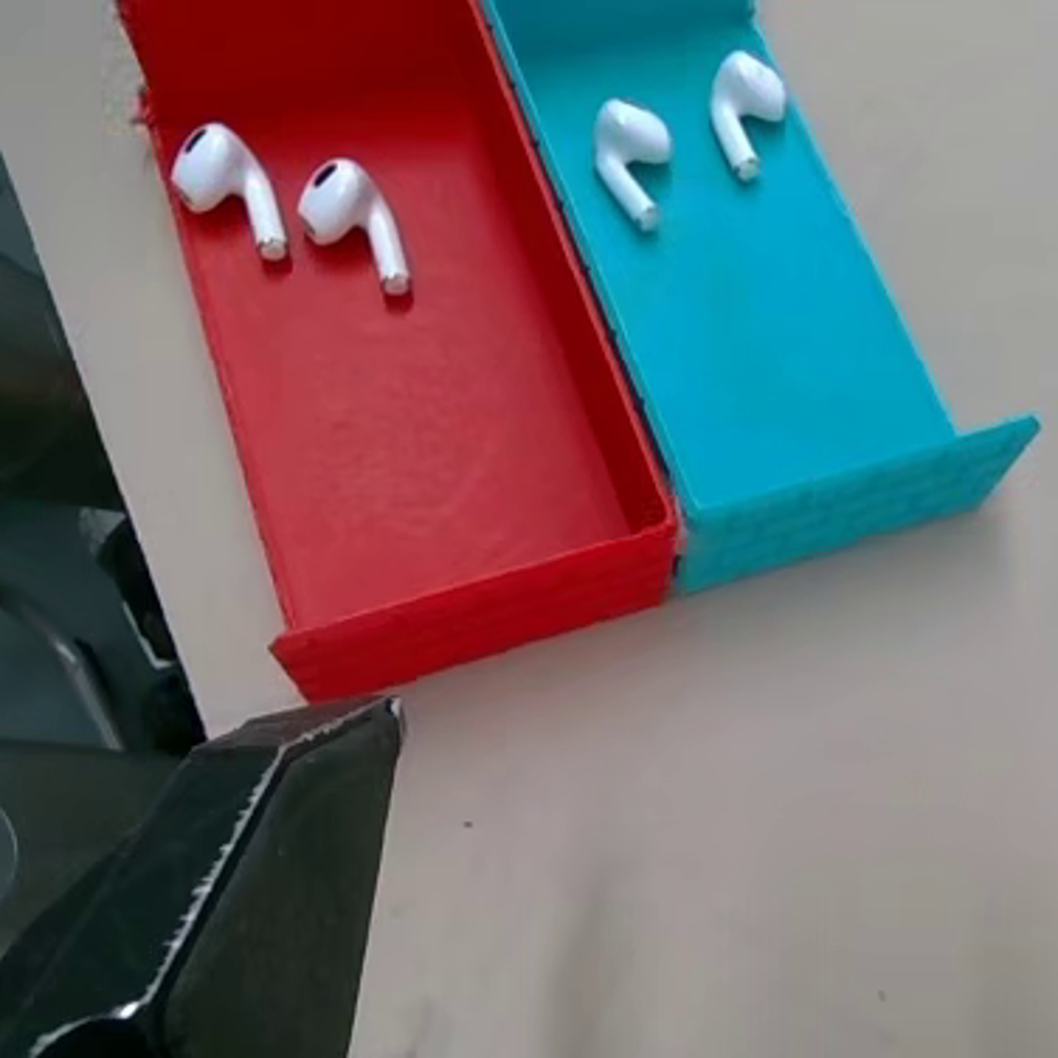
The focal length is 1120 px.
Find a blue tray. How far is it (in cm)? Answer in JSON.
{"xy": [808, 437], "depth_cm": 23.8}
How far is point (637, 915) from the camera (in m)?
0.204
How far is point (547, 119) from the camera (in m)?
0.259
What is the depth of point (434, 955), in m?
0.198
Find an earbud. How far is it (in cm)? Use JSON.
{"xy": [747, 91], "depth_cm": 25.9}
